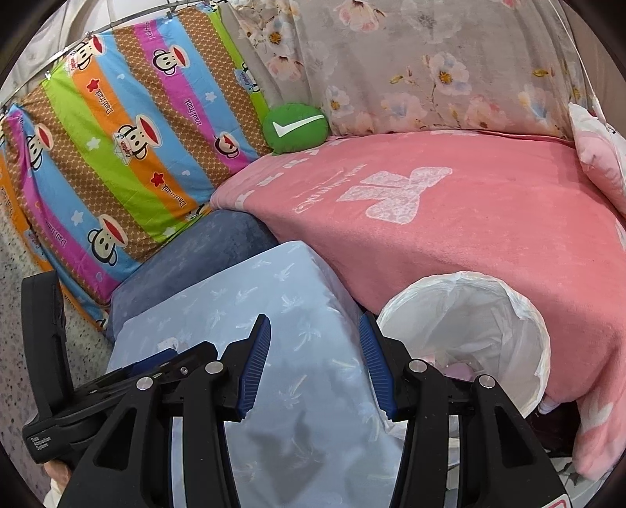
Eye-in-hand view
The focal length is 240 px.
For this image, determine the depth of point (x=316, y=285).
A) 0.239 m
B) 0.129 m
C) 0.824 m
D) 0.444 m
D)
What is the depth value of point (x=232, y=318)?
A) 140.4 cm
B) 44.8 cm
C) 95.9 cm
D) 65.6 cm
B)
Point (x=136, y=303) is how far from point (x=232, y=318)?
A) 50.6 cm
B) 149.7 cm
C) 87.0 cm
A)
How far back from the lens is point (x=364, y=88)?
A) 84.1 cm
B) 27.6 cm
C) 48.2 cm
A)
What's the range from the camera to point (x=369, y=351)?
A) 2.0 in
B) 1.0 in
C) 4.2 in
C)
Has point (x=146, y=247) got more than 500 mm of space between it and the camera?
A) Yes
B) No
A)
